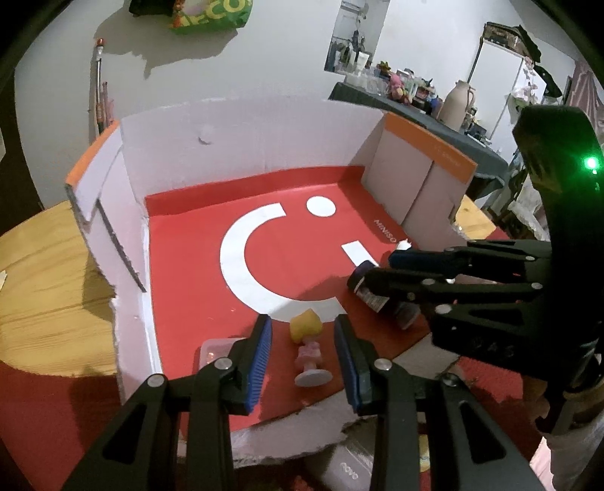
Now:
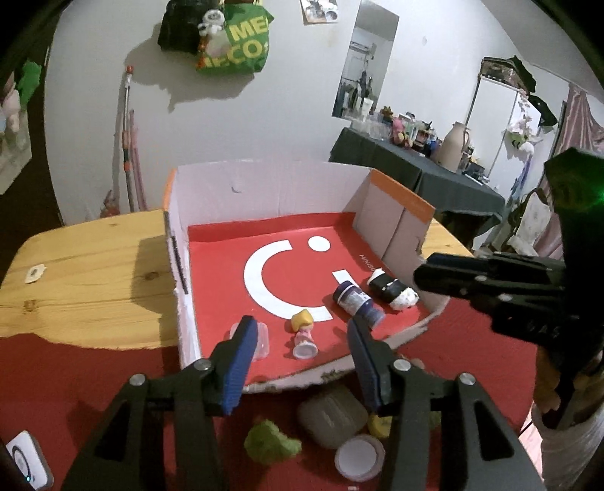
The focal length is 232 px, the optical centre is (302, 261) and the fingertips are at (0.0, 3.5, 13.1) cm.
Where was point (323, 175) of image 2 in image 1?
[321, 118]
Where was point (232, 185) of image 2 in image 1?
[199, 134]
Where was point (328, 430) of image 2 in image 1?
[351, 482]
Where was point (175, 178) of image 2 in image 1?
[116, 135]
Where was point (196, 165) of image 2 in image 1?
[146, 114]
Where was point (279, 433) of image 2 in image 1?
out of view
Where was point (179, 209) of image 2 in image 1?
[129, 175]
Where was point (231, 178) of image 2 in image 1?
[197, 126]
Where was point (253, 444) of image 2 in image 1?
out of view
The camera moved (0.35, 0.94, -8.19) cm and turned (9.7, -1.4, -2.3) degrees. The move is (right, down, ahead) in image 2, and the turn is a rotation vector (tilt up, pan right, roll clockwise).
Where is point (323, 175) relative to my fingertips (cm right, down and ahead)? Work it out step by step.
In image 1: (321, 118)
Lens distortion: too large to triangulate
Estimated depth ~ 31.2 cm
Right of the camera ~ 3.0 cm
Down from the camera ~ -12.2 cm
From the fingertips = (right, down, depth) - fingertips = (3.0, -12.2, 31.2) - (0.0, 3.5, 13.1) = (3.0, -15.7, 18.1) cm
Between the fingers? no
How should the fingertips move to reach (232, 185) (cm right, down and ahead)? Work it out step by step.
In image 1: (199, 134)
Lens distortion: too large to triangulate
Estimated depth ~ 26.8 cm
Right of the camera ~ -8.7 cm
Down from the camera ~ -9.5 cm
From the fingertips = (right, down, depth) - fingertips = (-8.7, -9.5, 26.8) - (0.0, 3.5, 13.1) = (-8.7, -13.0, 13.7) cm
Between the fingers? no
